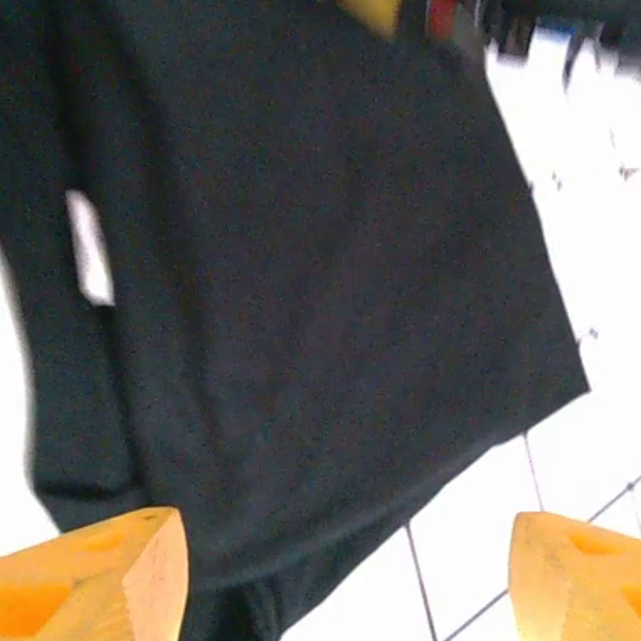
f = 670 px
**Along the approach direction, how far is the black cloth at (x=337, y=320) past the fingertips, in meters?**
0.170 m

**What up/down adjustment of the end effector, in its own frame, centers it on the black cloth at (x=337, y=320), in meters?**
0.055 m down

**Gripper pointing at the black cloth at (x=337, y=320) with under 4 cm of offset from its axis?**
no

